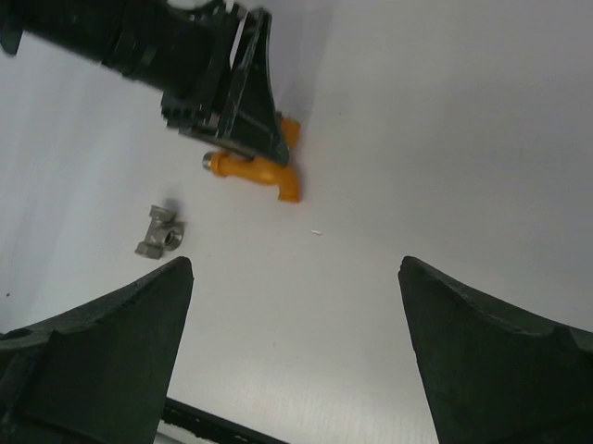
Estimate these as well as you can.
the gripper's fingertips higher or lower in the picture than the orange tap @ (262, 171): Lower
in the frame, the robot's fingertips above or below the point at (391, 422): Above
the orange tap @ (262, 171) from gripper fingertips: 0.189m
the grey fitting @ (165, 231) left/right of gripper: Left
